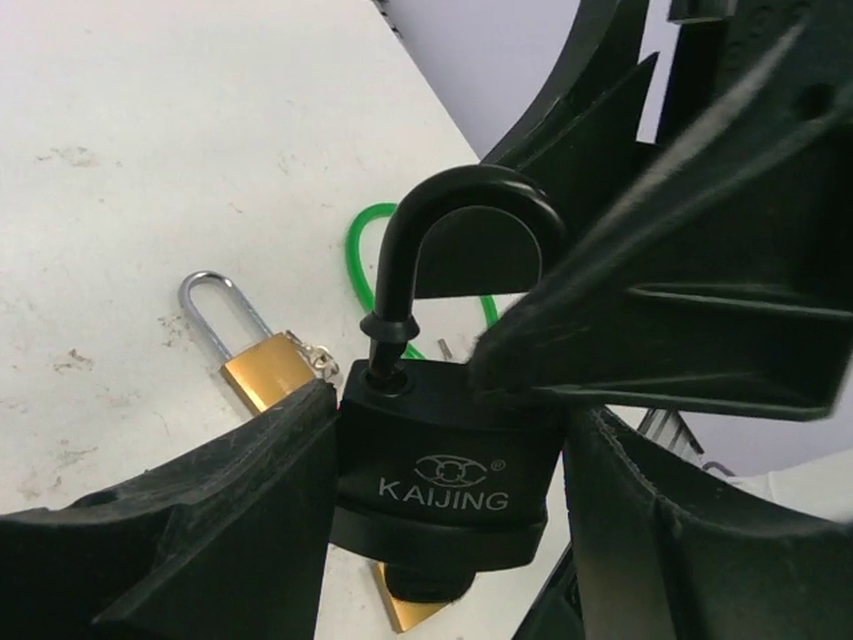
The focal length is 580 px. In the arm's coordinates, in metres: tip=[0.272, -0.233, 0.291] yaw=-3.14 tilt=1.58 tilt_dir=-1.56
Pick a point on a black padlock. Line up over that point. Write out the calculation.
Black padlock: at (445, 459)
Spot straight below the gripper: (449, 392)
Offset right in the image ≈ -0.007 m
Offset up in the image ≈ -0.024 m
Image right, in the arm's axes = (cos(yaw), sin(yaw)) = (cos(-3.14), sin(-3.14)) = (-1.000, -0.002)
Image up, in the arm's axes = (-sin(yaw), cos(yaw)) = (0.002, -1.000)
Move = offset right × image right + offset up × image up = -0.007 × (-1.000, -0.002) + (-0.024) × (0.002, -1.000) = (0.007, 0.024) m
Goal = tip + move = (0.272, -0.233) + (0.007, 0.024) = (0.279, -0.209) m
Length of the move = √(0.007² + 0.024²) = 0.025 m
Lined up already (within 0.02 m)? 0.025 ≥ 0.02, so no
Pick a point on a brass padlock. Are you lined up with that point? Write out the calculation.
Brass padlock: at (273, 367)
Spot straight below the gripper: (449, 392)
Offset right in the image ≈ 0.039 m, ignoring height (the point only appears left of the landing spot because of the viewpoint)
Offset up in the image ≈ 0.165 m
Image right, in the arm's axes = (cos(yaw), sin(yaw)) = (cos(-3.14), sin(-3.14)) = (-1.000, -0.002)
Image up, in the arm's axes = (-sin(yaw), cos(yaw)) = (0.002, -1.000)
Move = offset right × image right + offset up × image up = 0.039 × (-1.000, -0.002) + 0.165 × (0.002, -1.000) = (-0.039, -0.165) m
Goal = tip + move = (0.272, -0.233) + (-0.039, -0.165) = (0.233, -0.398) m
Length of the move = √((-0.039)² + (-0.165)²) = 0.170 m
Lined up (within 0.02 m)? 0.170 ≥ 0.02, so no
